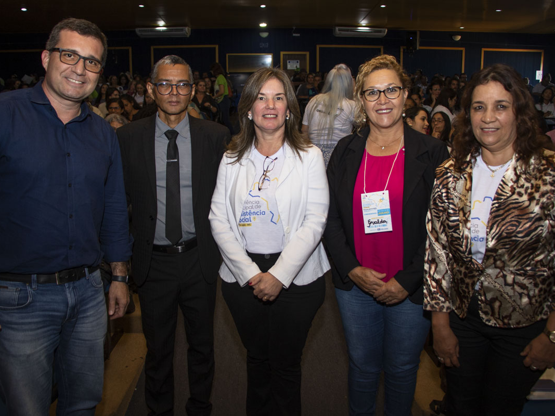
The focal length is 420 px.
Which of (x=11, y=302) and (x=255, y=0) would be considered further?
(x=255, y=0)

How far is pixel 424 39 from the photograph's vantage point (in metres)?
16.4

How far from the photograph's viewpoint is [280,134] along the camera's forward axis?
1987 mm

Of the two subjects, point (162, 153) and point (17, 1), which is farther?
point (17, 1)

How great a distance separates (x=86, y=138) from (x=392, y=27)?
52.5ft

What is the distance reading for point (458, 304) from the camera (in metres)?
1.60

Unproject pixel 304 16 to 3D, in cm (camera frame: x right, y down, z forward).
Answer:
(85, -602, 1317)

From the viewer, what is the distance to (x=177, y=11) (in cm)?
1196

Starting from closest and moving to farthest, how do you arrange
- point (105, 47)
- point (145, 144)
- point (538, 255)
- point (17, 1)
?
point (538, 255) → point (105, 47) → point (145, 144) → point (17, 1)

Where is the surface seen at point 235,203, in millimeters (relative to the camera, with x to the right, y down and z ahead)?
(-195, -23, 1930)

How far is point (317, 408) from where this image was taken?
245 cm

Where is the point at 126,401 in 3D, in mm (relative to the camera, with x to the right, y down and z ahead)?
(-925, 1183, 2546)

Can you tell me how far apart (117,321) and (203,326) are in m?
1.47

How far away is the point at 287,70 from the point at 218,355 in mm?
13557

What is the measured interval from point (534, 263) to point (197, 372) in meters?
1.67

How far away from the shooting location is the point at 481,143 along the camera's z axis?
1574 millimetres

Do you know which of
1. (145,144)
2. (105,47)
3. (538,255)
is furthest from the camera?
(145,144)

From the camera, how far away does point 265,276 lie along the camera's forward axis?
1.82m

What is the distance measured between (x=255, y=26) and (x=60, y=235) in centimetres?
1487

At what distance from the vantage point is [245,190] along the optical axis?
6.28 feet

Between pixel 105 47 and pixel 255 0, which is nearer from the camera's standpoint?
pixel 105 47

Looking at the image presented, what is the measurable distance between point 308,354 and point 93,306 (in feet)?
5.86

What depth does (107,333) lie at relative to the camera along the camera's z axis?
292 cm
